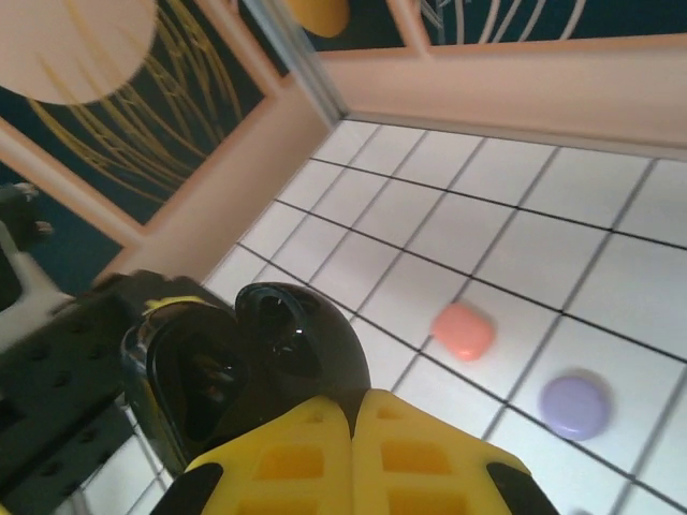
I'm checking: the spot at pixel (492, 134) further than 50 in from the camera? No.
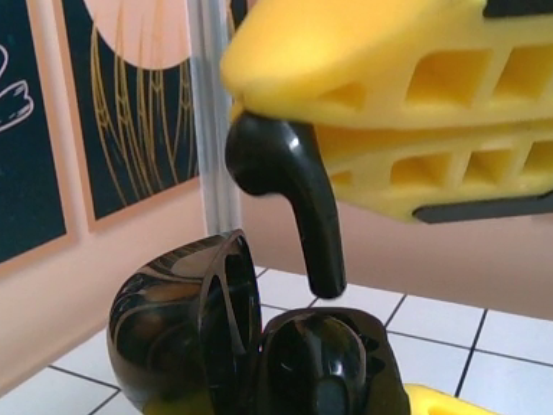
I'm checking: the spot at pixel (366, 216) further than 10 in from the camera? Yes.
